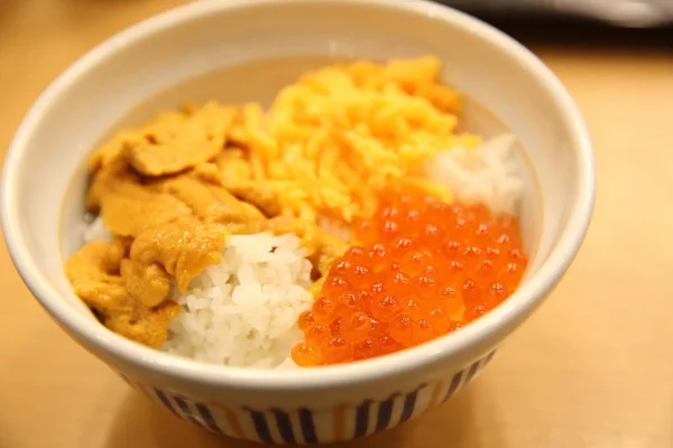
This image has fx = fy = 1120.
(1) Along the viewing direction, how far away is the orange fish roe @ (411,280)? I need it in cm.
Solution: The camera is 25.5 cm from the orange fish roe @ (411,280).
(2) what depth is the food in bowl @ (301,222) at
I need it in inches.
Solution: Approximately 10.8 in.
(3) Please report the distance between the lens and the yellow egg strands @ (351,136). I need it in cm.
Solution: Around 29.4 cm.
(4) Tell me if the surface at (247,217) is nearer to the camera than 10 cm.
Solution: No
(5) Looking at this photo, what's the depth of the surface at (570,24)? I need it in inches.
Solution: I'd say 15.1 in.
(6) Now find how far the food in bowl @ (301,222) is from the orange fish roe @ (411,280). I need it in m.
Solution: I get 0.035 m.
